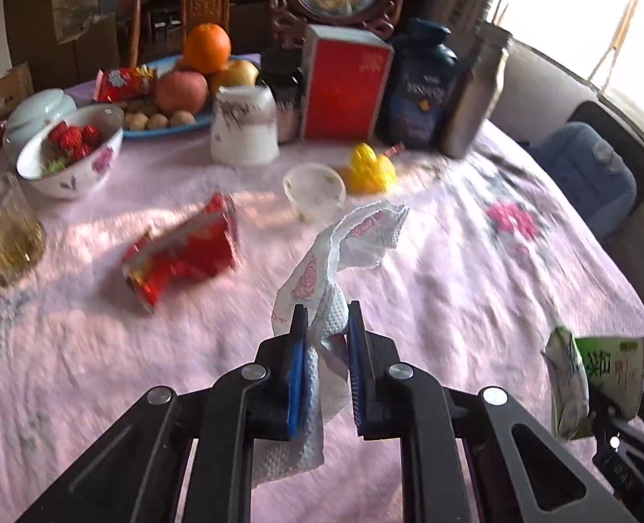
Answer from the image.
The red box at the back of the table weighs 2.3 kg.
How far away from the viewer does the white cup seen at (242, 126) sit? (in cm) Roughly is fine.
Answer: Its depth is about 29 centimetres.
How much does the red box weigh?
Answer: 2.3 kg
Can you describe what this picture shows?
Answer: A black two-fingered gripper holds a crumpled white paper towel over a table with a pink cloth, with fruit, bowls, bottles and snack packets around it.
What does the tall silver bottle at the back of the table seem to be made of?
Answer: Metal
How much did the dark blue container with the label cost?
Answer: The photo doesn't show its price, so I can't tell.
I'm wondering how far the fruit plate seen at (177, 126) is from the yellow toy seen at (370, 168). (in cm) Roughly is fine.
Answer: It comes to 25 centimetres.
